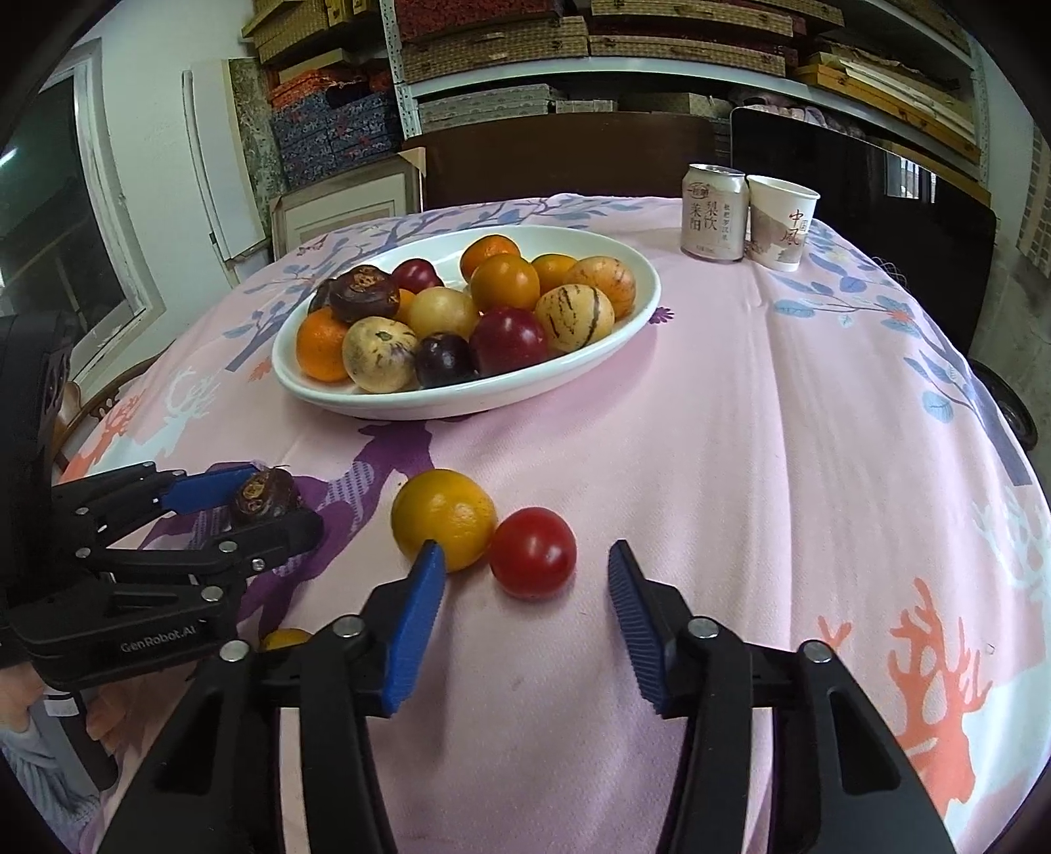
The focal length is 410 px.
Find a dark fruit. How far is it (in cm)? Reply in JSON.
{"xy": [509, 339], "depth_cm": 17.7}
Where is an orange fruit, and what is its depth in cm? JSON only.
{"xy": [319, 339], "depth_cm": 20.0}
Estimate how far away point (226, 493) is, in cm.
16.3
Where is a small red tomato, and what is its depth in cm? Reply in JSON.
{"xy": [534, 544], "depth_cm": 12.0}
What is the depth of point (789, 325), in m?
0.229
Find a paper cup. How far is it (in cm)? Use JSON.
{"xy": [779, 205], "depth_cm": 25.7}
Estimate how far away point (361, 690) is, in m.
0.059
